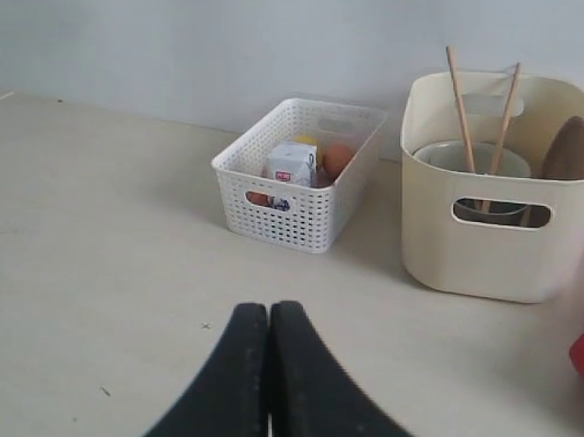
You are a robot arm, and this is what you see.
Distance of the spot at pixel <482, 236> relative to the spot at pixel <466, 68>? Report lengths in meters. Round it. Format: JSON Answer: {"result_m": 0.27}
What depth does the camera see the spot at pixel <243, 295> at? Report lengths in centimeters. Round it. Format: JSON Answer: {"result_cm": 58}
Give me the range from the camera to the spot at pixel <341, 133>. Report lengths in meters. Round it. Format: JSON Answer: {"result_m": 0.78}
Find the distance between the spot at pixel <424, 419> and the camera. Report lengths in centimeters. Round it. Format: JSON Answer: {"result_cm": 46}
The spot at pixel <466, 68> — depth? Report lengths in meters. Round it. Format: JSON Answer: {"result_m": 0.70}
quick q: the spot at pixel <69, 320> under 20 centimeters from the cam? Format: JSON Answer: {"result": false}
